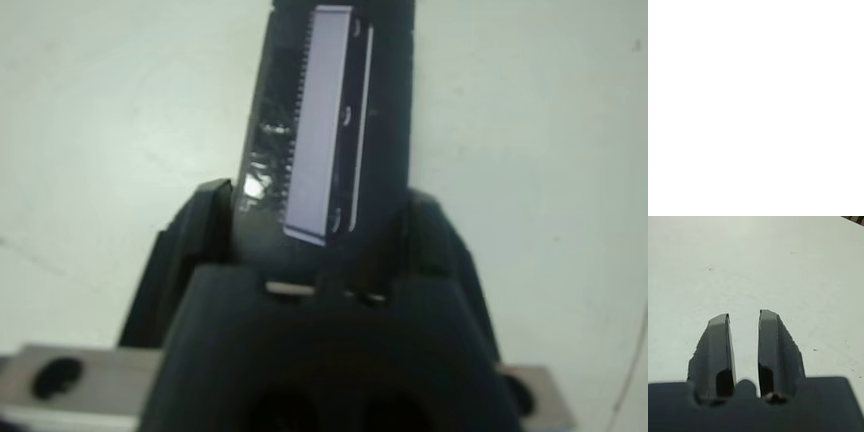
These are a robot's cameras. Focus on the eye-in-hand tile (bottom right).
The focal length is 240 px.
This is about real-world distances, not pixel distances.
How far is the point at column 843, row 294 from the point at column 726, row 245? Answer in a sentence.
A straight line from the point at column 843, row 294 to the point at column 726, row 245 would be 17.3 centimetres long.

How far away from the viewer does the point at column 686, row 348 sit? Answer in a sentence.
The point at column 686, row 348 is at a depth of 19.9 centimetres.

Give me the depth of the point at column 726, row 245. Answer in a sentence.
Measured from the camera, the point at column 726, row 245 is 33.7 centimetres away.

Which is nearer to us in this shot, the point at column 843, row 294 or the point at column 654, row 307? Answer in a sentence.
Measured from the camera, the closer of the point at column 843, row 294 and the point at column 654, row 307 is the point at column 654, row 307.

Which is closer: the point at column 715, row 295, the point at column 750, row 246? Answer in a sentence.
When the point at column 715, row 295 and the point at column 750, row 246 are compared by distance to the camera, the closer is the point at column 715, row 295.

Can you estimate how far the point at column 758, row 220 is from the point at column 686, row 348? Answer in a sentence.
The distance of the point at column 686, row 348 from the point at column 758, row 220 is about 31.2 centimetres.

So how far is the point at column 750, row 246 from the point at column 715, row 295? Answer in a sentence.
Between the point at column 750, row 246 and the point at column 715, row 295, the distance is 13.2 centimetres.

